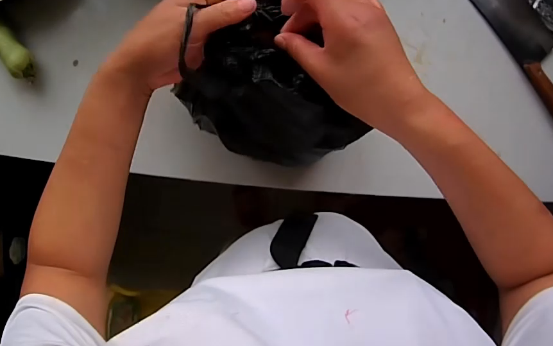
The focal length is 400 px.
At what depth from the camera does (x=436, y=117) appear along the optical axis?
265 mm

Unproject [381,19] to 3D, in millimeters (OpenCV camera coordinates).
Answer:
(80, -114, 274)

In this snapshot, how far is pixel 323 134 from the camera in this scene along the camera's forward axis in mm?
326

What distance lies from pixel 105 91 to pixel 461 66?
53.9 centimetres

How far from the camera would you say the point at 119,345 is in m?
0.250

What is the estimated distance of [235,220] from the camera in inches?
52.56

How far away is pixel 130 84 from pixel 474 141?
0.278 m

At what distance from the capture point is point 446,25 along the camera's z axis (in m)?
0.573

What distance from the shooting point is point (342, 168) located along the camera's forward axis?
60.8 cm

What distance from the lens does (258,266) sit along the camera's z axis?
39.1cm

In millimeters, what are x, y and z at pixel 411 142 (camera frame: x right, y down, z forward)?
(98, -21, 273)

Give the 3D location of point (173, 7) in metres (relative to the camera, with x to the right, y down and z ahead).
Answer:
(-0.079, -0.126, 0.277)

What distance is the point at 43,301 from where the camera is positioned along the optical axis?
0.867 feet

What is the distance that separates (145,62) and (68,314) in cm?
20.9

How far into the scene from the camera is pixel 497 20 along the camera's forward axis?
562 mm
